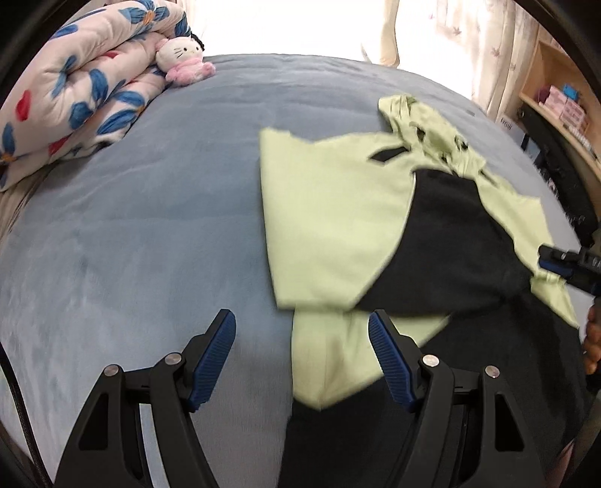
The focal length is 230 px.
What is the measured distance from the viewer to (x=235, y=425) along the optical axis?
0.463ft

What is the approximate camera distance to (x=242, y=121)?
0.39 m

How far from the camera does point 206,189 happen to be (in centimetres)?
28.0

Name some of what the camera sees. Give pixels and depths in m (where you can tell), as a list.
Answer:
- grey-blue bed cover [150, 225]: 0.241 m
- folded floral quilt [75, 86]
- pink plush cat [184, 56]

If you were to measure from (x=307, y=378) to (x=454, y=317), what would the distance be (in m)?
0.17

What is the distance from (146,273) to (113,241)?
0.08 m

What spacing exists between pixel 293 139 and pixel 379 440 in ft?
1.13

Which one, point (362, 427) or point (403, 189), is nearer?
point (362, 427)

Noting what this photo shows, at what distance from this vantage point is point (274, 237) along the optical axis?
215 millimetres

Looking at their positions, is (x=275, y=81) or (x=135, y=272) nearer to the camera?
(x=135, y=272)

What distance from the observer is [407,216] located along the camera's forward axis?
0.26 metres

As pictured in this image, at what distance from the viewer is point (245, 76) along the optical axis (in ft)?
1.75

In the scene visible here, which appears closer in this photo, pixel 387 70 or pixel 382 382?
pixel 382 382

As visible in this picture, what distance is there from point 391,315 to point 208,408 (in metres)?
0.18

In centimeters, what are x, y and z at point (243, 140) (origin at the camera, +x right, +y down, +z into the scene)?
(-9.4, -19.2, 35.0)

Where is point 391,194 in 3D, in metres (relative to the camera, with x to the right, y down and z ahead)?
(0.117, -0.076, 0.272)

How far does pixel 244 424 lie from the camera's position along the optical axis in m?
0.14

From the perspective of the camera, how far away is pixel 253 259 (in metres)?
0.23
